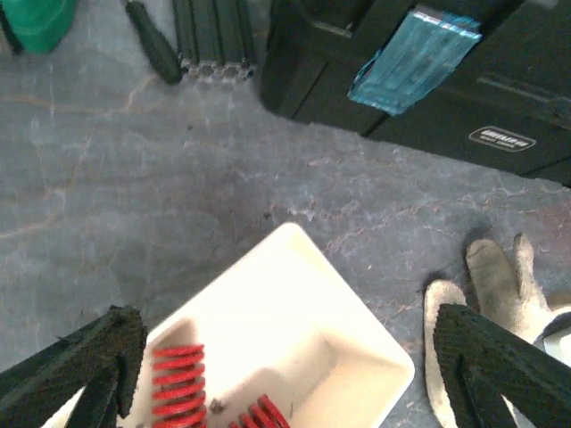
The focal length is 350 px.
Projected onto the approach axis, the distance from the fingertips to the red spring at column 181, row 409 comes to 0.049 meters.
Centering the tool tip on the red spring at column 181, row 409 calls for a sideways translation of 0.059 meters to the left.
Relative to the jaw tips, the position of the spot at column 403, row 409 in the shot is lower.
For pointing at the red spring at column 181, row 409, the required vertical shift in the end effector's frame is down.
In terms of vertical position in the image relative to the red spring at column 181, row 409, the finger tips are further up.
